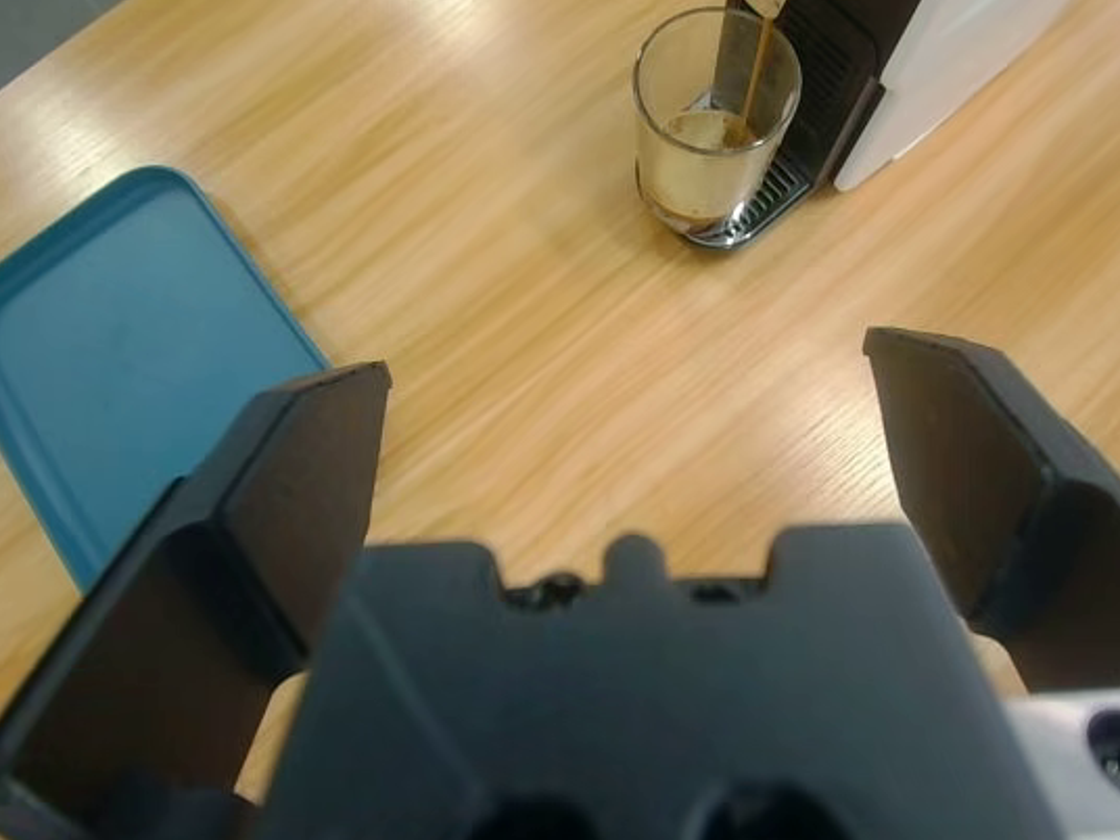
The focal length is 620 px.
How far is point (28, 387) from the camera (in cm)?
35.5
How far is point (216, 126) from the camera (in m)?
0.387
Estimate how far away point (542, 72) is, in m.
0.392
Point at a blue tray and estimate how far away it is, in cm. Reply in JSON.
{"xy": [120, 337], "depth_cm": 36.0}
